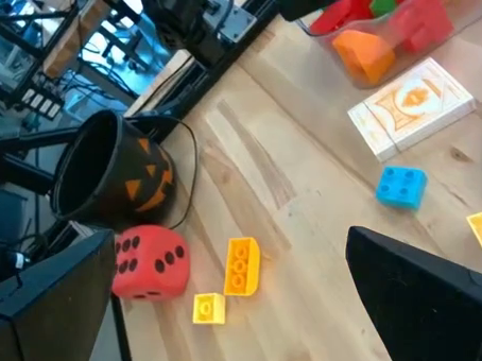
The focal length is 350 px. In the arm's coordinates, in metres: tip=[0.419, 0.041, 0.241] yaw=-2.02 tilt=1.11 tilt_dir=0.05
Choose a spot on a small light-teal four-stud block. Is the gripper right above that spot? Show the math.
Small light-teal four-stud block: pixel (400, 190)
Where the gripper would land: (446, 336)
Offset right in the image ≈ 0.007 m (measured parallel to the ground, though from here the point appears left of the landing spot)
Offset up in the image ≈ 0.117 m
Image right, in the arm's axes = (cos(yaw), sin(yaw)) = (cos(-2.02), sin(-2.02)) = (-0.434, -0.901)
Image up, in the arm's axes = (-sin(yaw), cos(yaw)) = (0.901, -0.434)
Move = offset right × image right + offset up × image up = 0.007 × (-0.434, -0.901) + 0.117 × (0.901, -0.434) = (0.102, -0.057) m
New position = tip + move = (0.419, 0.041) + (0.102, -0.057) = (0.521, -0.016) m
Distance to move = √(0.102² + (-0.057)²) = 0.117 m
Lined up (within 0.02 m)? 0.117 ≥ 0.02, so no
